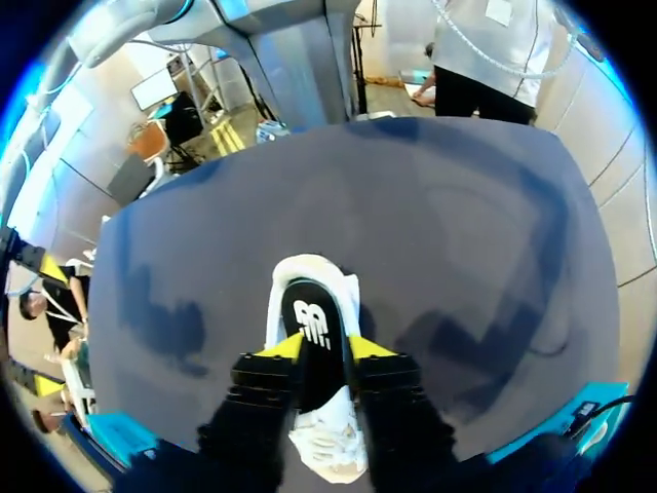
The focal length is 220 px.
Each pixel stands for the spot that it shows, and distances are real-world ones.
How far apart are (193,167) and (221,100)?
2.950ft

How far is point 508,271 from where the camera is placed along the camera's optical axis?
0.239 metres

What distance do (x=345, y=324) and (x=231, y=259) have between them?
22.8cm

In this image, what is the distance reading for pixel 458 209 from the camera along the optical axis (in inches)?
11.29

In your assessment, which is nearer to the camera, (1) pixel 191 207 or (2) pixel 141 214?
(1) pixel 191 207

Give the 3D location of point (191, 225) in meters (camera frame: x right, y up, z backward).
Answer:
(-0.273, 0.052, -0.377)

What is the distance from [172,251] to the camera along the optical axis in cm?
36.6

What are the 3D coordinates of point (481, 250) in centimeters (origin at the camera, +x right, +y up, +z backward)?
(22.7, 0.2, -25.9)

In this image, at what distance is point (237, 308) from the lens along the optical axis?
299mm

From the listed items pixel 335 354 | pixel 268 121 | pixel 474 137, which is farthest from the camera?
pixel 268 121

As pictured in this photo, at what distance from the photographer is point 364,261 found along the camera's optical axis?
28.9 cm

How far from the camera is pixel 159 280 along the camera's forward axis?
350 mm

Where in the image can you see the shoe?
(326, 452)

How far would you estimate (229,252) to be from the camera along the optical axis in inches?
13.21

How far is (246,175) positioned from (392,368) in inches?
16.19

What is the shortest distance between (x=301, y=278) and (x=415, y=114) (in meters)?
1.790

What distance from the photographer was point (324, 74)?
1.658 feet

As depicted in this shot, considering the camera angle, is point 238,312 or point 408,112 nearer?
point 238,312
